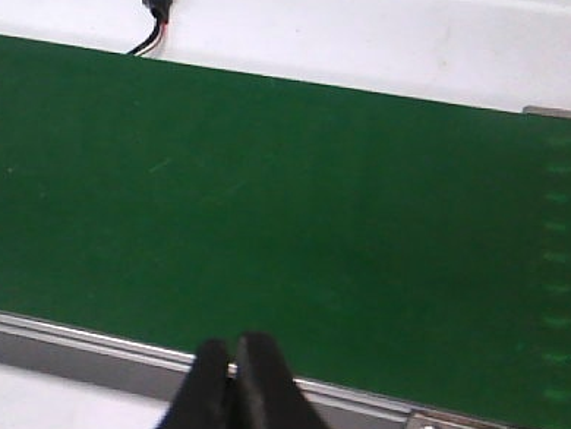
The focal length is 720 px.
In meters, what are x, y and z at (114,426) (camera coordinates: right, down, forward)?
(-0.080, 0.100, 0.338)

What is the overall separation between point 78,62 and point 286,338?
0.598 feet

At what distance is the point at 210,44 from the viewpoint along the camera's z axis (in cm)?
46.5

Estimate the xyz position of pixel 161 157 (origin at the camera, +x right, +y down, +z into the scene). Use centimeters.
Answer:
(-5.8, -2.7, 33.2)

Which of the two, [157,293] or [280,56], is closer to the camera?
[157,293]

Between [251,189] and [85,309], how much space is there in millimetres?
89

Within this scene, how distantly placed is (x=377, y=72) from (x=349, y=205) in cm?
16.0

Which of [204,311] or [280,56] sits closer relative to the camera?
[204,311]

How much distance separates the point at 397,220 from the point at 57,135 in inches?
6.45

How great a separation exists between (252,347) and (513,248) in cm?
22.3

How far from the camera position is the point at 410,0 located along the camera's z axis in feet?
1.59

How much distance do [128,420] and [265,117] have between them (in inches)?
6.21

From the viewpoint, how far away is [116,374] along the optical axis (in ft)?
1.05

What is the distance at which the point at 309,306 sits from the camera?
294mm

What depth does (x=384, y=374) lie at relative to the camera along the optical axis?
279mm

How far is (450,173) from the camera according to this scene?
12.88 inches

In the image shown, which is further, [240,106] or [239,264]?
[240,106]

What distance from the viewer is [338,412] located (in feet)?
0.95

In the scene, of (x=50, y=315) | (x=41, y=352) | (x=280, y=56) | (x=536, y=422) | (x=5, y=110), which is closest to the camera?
(x=536, y=422)

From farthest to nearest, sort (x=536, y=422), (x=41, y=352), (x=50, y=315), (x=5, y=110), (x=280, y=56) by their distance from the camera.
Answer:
1. (x=280, y=56)
2. (x=5, y=110)
3. (x=41, y=352)
4. (x=50, y=315)
5. (x=536, y=422)

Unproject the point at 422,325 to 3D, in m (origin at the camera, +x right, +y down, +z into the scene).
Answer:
(0.053, 0.044, 0.290)

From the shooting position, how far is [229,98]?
0.35 meters

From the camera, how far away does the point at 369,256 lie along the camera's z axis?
306 millimetres
